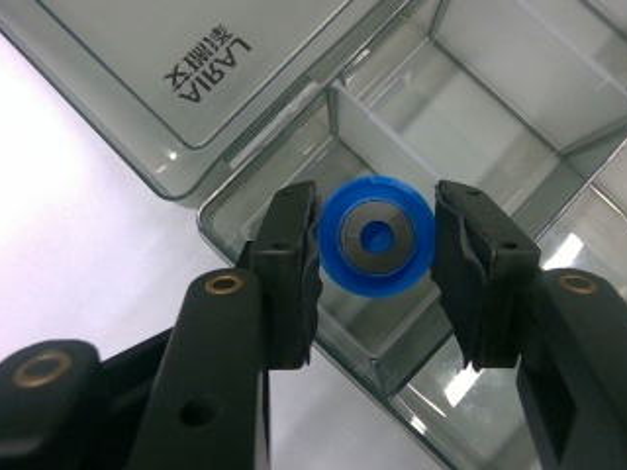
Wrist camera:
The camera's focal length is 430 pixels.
1. Distance, pixel (243, 328) to pixel (373, 194)? Report lengths in mm.
46 mm
2. Estimate the distance from the camera to pixel (271, 177). Report lengths in mm.
145 mm
3. I want to know how far pixel (373, 194) is from the camera. Report lengths in mm.
95 mm
4. Which is more close to camera, pixel (243, 328) or pixel (451, 224)?
pixel (243, 328)
5. depth of pixel (63, 147)
Report lengths in mm.
153 mm
6. How far does the camera sit from pixel (145, 77)? Report lengths in mm.
139 mm
